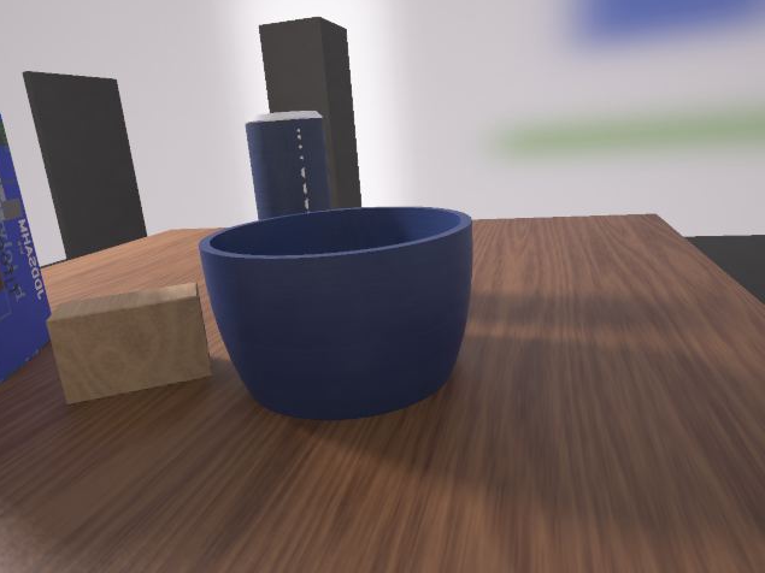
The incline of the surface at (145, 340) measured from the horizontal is 90 degrees.
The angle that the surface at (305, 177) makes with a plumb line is 0 degrees.
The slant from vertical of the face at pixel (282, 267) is 0 degrees.
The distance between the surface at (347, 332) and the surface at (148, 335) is 12 cm.
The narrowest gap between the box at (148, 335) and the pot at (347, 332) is 1 cm.
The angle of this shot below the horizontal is 16 degrees.
